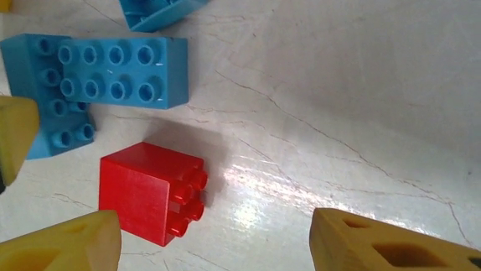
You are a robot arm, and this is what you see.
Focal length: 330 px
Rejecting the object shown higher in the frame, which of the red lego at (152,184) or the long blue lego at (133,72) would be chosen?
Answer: The red lego
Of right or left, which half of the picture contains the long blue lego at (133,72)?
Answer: Left
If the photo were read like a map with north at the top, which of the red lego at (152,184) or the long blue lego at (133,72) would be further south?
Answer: The red lego
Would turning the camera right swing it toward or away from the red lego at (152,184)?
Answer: Away from
